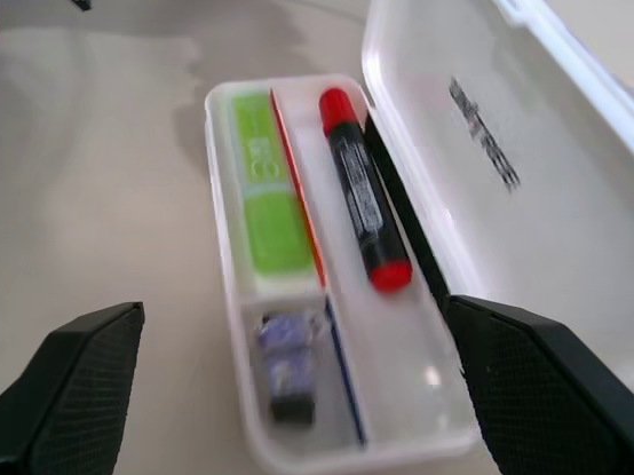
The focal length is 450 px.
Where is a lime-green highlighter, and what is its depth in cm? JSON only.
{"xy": [279, 243], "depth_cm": 18.4}
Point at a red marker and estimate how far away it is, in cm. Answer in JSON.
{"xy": [386, 260], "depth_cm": 17.5}
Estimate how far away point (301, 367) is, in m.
0.16
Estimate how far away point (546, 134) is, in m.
0.14
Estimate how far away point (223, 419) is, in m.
0.15
